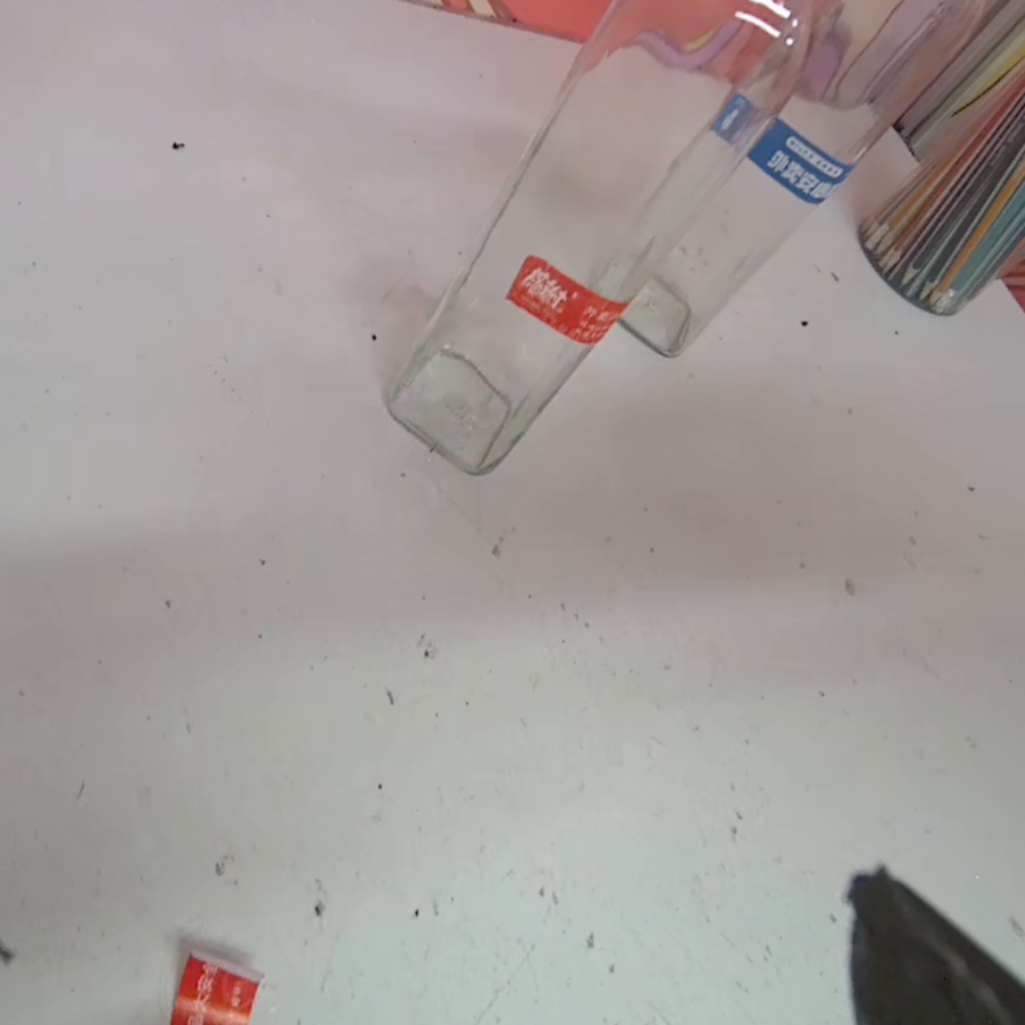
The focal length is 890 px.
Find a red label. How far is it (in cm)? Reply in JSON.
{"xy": [552, 295], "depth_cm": 29.1}
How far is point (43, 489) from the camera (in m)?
0.29
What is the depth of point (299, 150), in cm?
43.9
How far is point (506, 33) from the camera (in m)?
0.57
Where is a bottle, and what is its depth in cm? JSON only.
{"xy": [685, 64], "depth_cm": 24.0}
